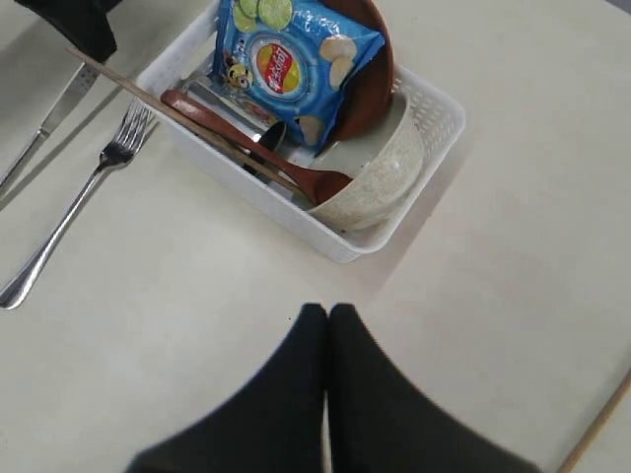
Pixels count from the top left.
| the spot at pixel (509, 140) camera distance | 472 mm |
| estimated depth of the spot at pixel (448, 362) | 405 mm |
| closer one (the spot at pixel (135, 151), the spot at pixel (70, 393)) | The spot at pixel (70, 393) |
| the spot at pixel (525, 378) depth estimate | 405 mm |
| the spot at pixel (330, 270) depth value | 420 mm |
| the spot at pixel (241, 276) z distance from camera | 413 mm |
